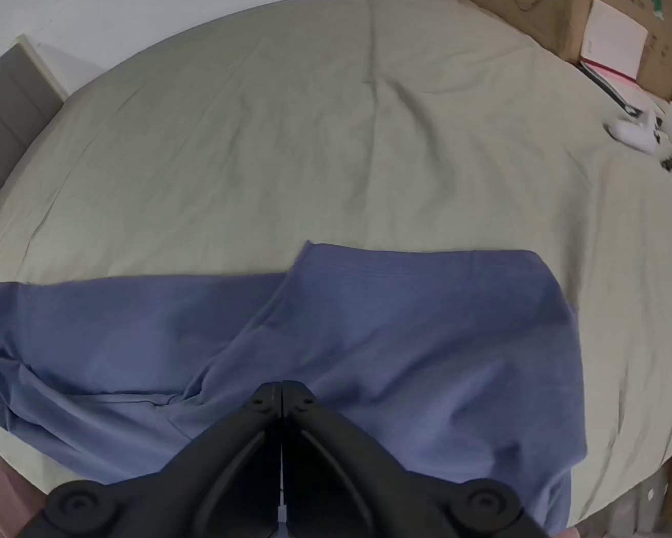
Question: I'd like the distance from the camera to point (515,418).
Answer: That's 5.5 inches.

Question: Which has the larger depth value, point (359,330) or point (429,153)?
Answer: Point (429,153) is further.

Question: If I drew a straight line from point (359,330) to point (246,362), how long would it be?
Answer: ~3.0 inches

